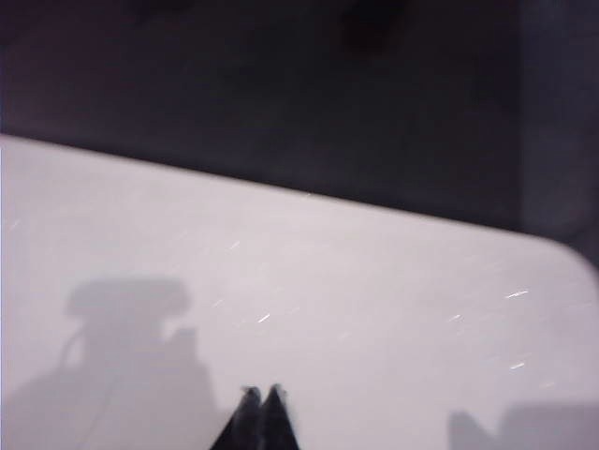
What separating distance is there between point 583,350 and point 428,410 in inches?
5.06

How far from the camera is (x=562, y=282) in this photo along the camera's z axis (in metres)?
0.350

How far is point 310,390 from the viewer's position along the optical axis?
301mm

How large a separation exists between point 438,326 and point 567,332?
0.317 ft

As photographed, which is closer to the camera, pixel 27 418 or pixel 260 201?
pixel 27 418

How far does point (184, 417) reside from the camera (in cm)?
29.1

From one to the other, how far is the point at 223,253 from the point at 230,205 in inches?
2.11

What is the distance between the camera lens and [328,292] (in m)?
0.347

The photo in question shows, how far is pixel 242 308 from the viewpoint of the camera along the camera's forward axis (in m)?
0.339

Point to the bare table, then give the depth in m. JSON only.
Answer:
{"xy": [328, 281], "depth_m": 0.353}

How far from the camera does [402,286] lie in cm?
35.0

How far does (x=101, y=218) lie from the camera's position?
395mm

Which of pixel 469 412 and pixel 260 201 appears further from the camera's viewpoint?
pixel 260 201

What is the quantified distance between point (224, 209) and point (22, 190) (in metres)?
0.201

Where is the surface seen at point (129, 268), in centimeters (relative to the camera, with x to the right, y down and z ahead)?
(-14.9, 3.8, 36.2)

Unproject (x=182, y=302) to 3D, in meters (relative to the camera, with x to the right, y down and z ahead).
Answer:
(-0.098, 0.063, 0.343)

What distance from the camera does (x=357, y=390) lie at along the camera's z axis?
300 millimetres
